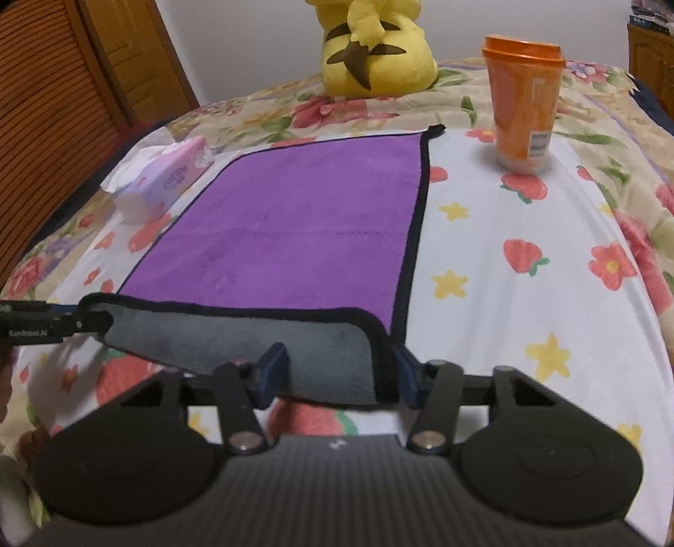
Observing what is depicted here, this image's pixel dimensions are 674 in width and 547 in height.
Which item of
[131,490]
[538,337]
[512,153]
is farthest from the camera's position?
[512,153]

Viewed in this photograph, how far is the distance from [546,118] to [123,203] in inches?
20.57

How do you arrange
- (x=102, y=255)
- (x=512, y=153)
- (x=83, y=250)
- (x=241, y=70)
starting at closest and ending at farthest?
1. (x=512, y=153)
2. (x=102, y=255)
3. (x=83, y=250)
4. (x=241, y=70)

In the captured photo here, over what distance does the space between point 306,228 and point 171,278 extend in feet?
0.453

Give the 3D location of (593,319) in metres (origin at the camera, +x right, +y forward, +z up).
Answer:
(0.159, 0.146, -0.027)

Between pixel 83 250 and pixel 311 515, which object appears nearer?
pixel 311 515

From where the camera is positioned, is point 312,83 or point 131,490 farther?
point 312,83

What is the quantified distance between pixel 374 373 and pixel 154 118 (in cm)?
184.2

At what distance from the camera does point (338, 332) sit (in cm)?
16.8

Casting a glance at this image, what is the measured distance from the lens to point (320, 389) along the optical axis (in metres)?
0.150

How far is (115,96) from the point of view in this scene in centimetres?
66.8

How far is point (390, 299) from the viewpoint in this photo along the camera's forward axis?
0.639 ft

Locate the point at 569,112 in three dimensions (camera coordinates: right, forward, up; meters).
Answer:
(0.403, 0.377, 0.288)

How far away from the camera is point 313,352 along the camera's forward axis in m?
0.161

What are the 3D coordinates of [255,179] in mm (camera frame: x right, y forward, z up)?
(-103, 362, 119)

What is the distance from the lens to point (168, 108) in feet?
4.638

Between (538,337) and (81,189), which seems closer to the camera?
(538,337)

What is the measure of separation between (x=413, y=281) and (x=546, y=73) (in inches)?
8.42

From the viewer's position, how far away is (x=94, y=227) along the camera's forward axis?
47.6cm

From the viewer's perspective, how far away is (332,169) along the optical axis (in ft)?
1.082

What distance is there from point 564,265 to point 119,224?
56.9 cm

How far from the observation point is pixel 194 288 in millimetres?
247

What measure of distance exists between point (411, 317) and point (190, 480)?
0.530ft
